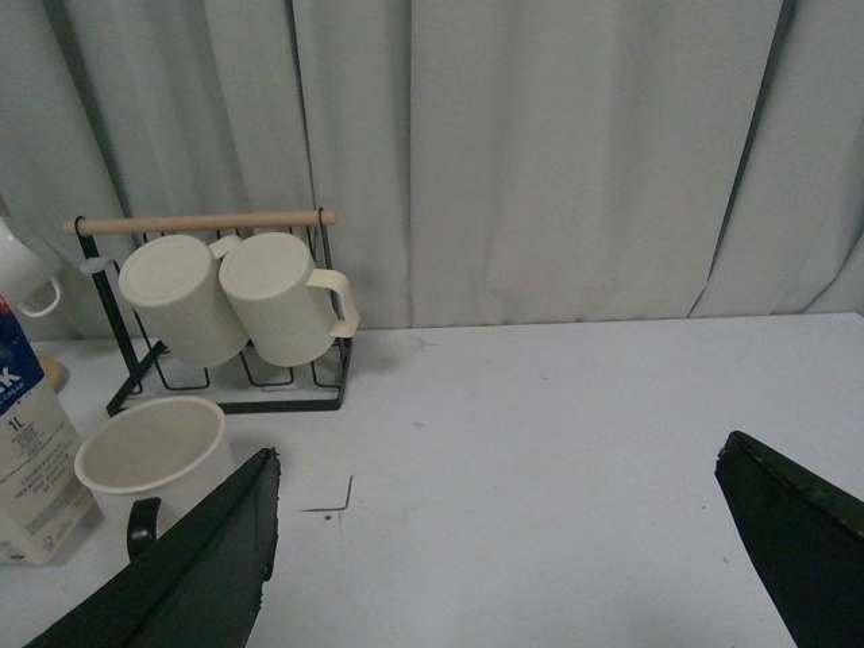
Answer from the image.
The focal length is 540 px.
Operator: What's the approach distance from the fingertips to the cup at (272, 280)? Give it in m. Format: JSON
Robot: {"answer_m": 0.310}
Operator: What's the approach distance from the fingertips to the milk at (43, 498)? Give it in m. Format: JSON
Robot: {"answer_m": 0.178}
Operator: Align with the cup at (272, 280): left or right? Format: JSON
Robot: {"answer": "left"}
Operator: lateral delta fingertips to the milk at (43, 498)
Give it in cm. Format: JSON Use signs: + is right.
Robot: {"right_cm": -27.2}
